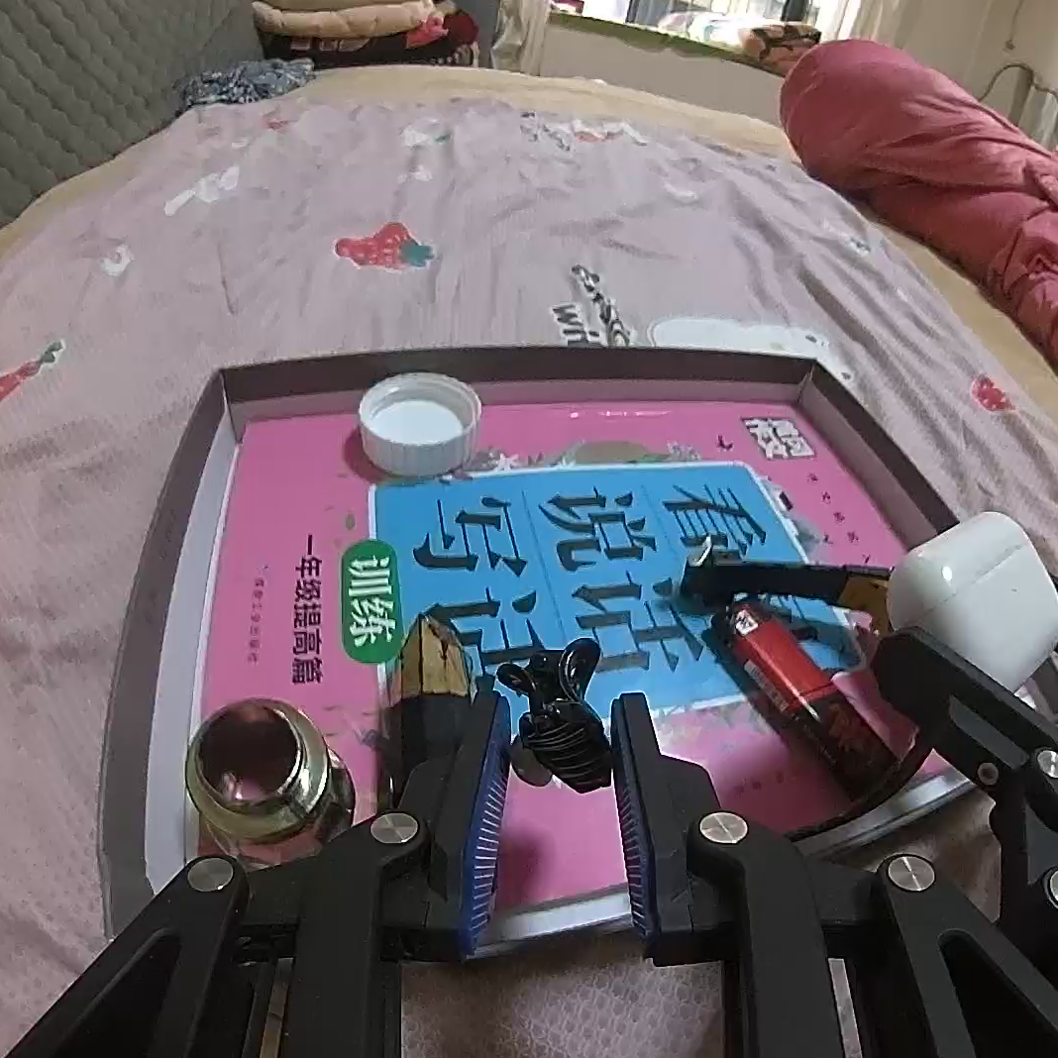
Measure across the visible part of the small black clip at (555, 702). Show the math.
Real span ≈ 3.0 cm
Edge pixels: (546, 653), (572, 789)
Span in the image = sqrt((572 - 546)^2 + (789 - 653)^2) = 138 px
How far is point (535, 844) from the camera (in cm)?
15.0
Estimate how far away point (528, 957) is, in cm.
13.2
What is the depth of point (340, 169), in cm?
46.4
